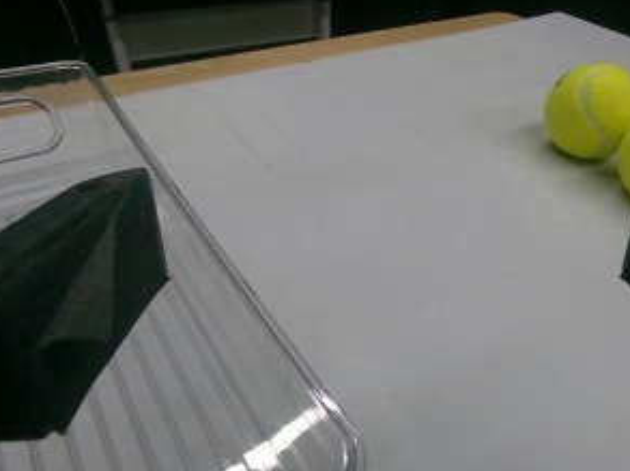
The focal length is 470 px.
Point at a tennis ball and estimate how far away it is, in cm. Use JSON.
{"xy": [594, 100], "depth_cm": 30.3}
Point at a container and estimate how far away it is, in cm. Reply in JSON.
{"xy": [209, 401], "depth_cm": 18.0}
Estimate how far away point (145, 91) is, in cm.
39.8
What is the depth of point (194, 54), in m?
1.57
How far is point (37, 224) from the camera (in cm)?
6.4
